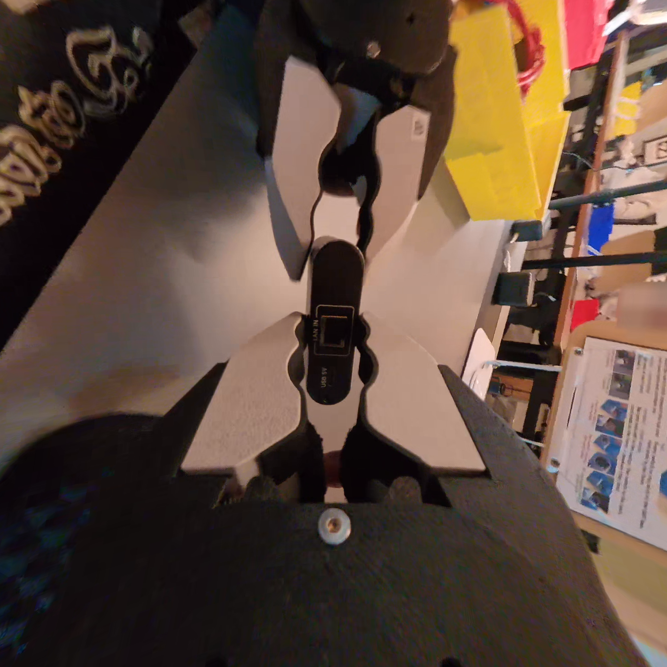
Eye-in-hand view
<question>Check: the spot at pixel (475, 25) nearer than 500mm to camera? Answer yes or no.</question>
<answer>Yes</answer>
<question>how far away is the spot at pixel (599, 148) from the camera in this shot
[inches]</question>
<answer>70.2in</answer>
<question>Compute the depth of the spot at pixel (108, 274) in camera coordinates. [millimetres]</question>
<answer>157mm</answer>
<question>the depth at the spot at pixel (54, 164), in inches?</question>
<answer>5.8in</answer>
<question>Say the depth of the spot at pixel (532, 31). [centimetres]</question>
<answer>36.3cm</answer>
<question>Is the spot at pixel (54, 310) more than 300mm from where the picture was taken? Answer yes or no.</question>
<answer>No</answer>
